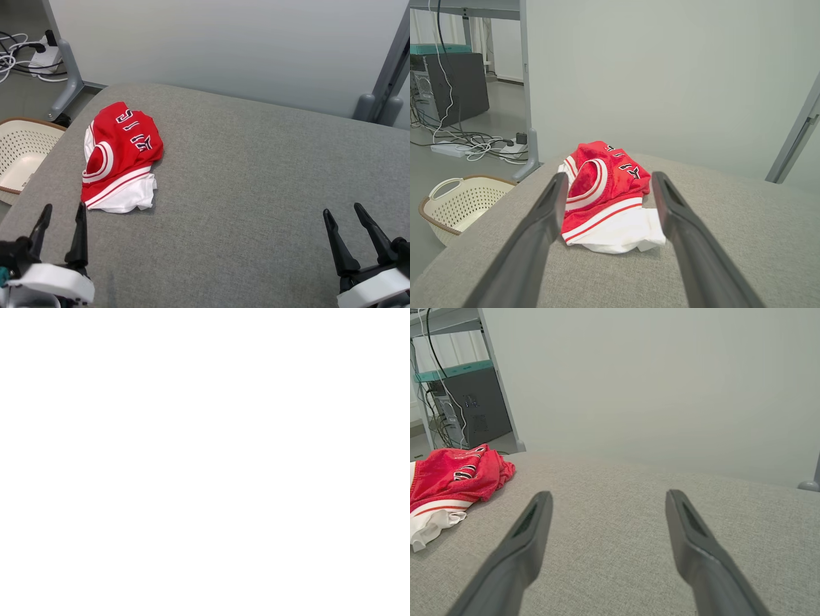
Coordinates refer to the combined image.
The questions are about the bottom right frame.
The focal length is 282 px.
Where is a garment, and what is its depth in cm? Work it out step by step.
Position in the image: (437, 490)
Edge pixels: (411, 462), (455, 524)
Span in the image = sqrt((455 - 411)**2 + (524 - 462)**2) = 76 px
Real span ~ 10.6 cm
Depth = focal length * real span / span in the image = 282 * 10.6 / 76 = 39.3 cm
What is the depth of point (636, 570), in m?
0.257
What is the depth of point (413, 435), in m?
1.692
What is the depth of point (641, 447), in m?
0.785
